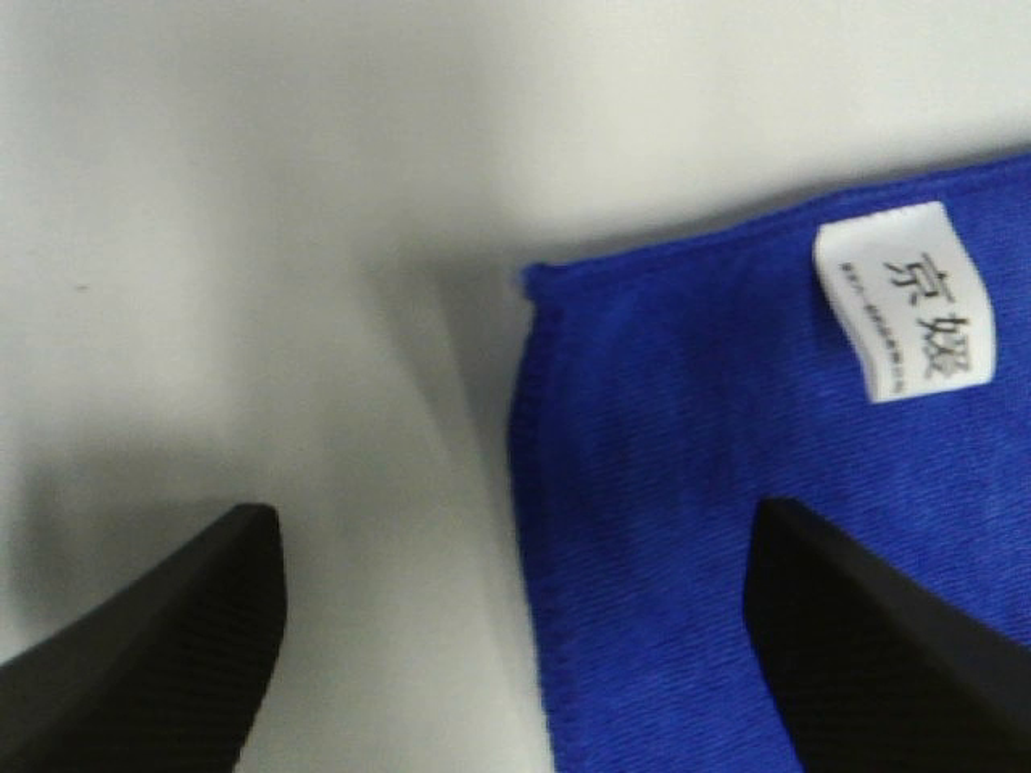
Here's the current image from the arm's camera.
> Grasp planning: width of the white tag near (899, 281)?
2.6 centimetres
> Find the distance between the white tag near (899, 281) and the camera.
13.6 centimetres
